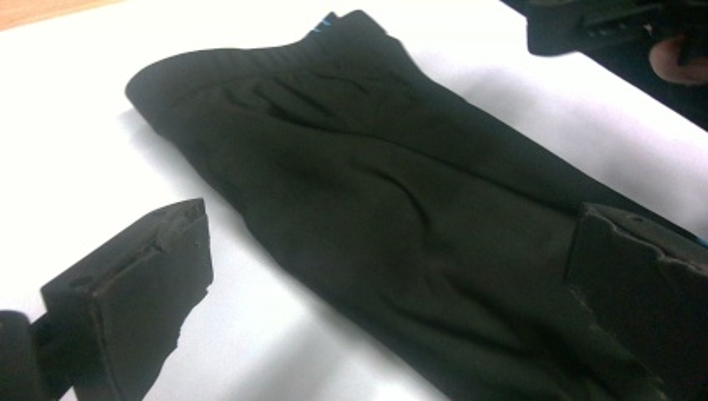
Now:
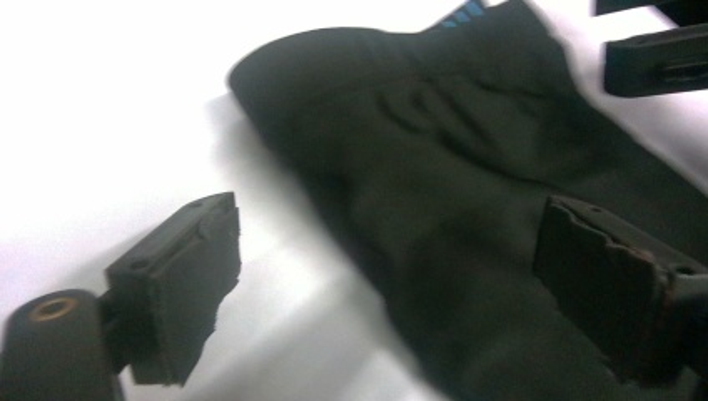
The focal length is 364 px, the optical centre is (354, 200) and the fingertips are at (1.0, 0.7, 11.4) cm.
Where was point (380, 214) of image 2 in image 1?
[236, 169]
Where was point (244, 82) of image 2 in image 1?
[134, 90]
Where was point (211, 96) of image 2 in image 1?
[122, 110]
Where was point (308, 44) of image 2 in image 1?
[177, 61]
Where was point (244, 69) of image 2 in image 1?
[134, 81]
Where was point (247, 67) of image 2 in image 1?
[136, 80]
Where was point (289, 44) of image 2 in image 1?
[164, 62]
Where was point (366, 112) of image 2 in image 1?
[217, 101]
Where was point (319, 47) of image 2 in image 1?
[186, 62]
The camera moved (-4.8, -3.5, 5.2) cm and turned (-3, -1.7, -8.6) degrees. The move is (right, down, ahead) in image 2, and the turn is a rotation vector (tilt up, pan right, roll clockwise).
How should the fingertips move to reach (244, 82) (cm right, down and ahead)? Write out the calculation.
Match in image 1: (134, 90)
Lens distortion: small
Without the rotation = (134, 90) rotated by (3, 1.7, 8.6) degrees = (165, 40)
Disparity in x = 165 - 244 = -79 px
Pixels from centre = 165 - 354 = -189 px
Depth = (focal length * move right - pixels from centre * move ahead) / disparity = (364 * (-4.8) - (-189) * 5.2) / (-79) = (-1747.2 - (-982.8)) / (-79) = -764.4 / (-79) = 9.7 cm
Right of the camera = (x - centre x) * depth / focal length = (244 - 354) * 9.7 / 364 = -2.9 cm
Down from the camera = (y - centre y) * depth / focal length = (82 - 200) * 9.7 / 364 = -3.1 cm
Offset = (right, down, depth) - fingertips = (-2.9, -3.1, 9.7) - (1.0, 0.7, 11.4) = (-3.9, -3.8, -1.7) cm
Would closing now pinch that exact spot? no
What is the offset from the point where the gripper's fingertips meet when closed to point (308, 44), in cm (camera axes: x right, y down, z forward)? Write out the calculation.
Match in image 1: (177, 61)
Lens distortion: small
Without the rotation = (177, 61) rotated by (3, 1.7, 8.6) degrees = (210, 16)
Disparity in x = 210 - 308 = -98 px
Pixels from centre = 210 - 354 = -144 px
Depth = (focal length * move right - pixels from centre * move ahead) / disparity = (364 * (-4.8) - (-144) * 5.2) / (-98) = (-1747.2 - (-748.8)) / (-98) = -998.4 / (-98) = 10.2 cm
Right of the camera = (x - centre x) * depth / focal length = (308 - 354) * 10.2 / 364 = -1.3 cm
Down from the camera = (y - centre y) * depth / focal length = (44 - 200) * 10.2 / 364 = -4.4 cm
Offset = (right, down, depth) - fingertips = (-1.3, -4.4, 10.2) - (1.0, 0.7, 11.4) = (-2.3, -5.1, -1.2) cm
Would closing now pinch that exact spot? no
